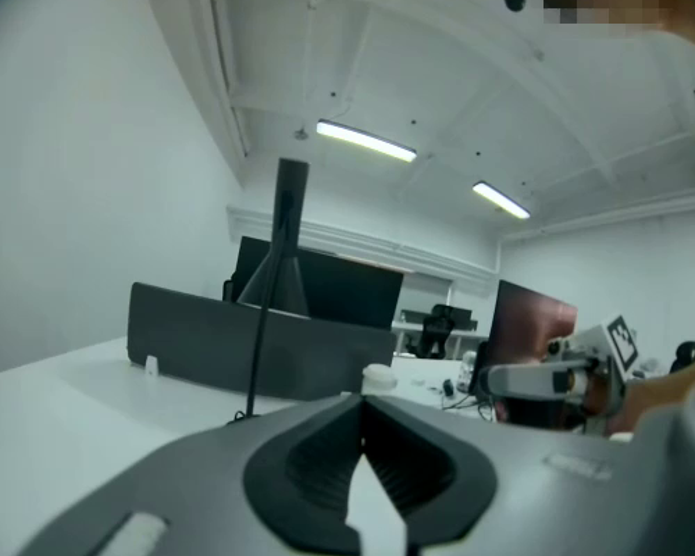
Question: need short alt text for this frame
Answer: Wrist-camera view of an office with desks and monitors

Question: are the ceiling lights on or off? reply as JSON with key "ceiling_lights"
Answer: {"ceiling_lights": "on"}

Question: Please tell me the depth of point column 307, row 239 as seen from the camera. Tell me briefly.
Answer: It's 3.50 metres away.

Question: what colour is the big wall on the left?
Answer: The wall on the left is white.

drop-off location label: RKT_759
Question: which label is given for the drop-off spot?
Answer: RKT_759

